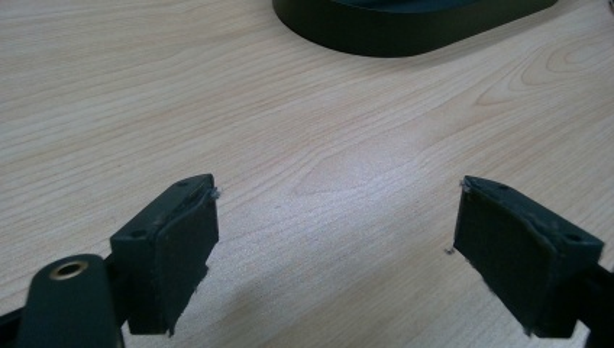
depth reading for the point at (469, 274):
13.1 cm
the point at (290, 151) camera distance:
16.2 cm
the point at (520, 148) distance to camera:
17.5 cm
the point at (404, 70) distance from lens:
20.8 cm
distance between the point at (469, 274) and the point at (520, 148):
8.8 cm
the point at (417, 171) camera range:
16.0 cm
